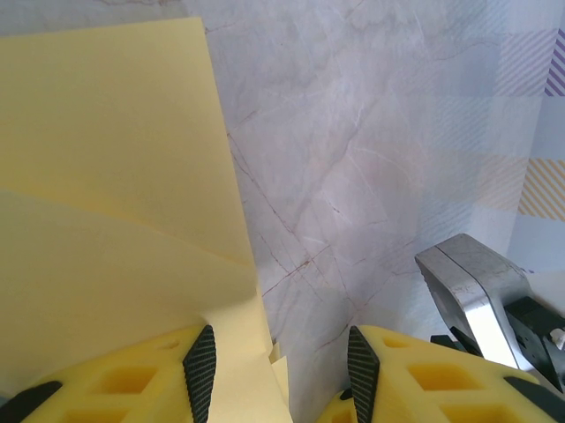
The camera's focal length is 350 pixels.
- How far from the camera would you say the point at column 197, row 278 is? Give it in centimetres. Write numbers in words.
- nine centimetres
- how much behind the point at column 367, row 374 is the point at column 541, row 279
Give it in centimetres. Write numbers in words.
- three centimetres
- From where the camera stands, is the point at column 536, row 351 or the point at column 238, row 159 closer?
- the point at column 238, row 159
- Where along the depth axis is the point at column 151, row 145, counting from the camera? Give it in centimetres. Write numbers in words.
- seven centimetres
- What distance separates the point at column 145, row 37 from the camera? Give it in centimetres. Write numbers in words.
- seven centimetres
